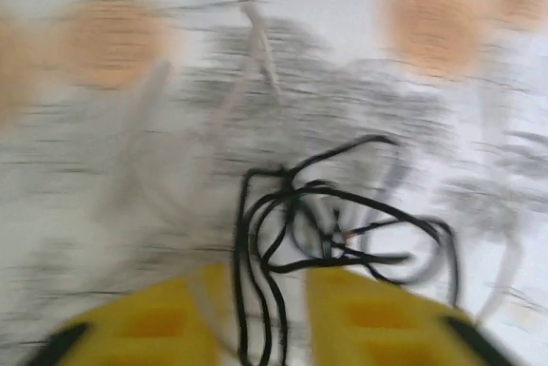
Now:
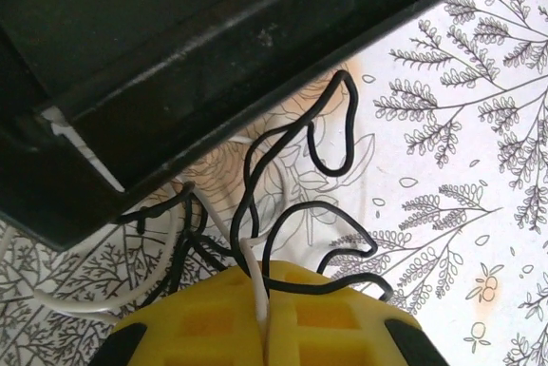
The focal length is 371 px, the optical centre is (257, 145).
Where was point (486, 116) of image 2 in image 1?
out of view
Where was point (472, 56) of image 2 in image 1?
out of view
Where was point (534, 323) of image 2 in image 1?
out of view
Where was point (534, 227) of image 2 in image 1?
out of view
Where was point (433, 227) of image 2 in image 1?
out of view
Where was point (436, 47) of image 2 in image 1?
out of view
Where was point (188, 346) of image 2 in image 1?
on the gripper
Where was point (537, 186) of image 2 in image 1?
out of view
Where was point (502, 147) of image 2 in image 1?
out of view
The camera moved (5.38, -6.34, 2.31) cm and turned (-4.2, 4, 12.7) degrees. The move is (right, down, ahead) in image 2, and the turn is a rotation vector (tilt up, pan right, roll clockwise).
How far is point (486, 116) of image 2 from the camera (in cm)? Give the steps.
Same point in image 1: out of view, so can't triangulate
Depth by eye ≈ 13.5 cm
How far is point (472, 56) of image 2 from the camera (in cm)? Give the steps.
Same point in image 1: out of view, so can't triangulate
Depth by eye ≈ 13.6 cm
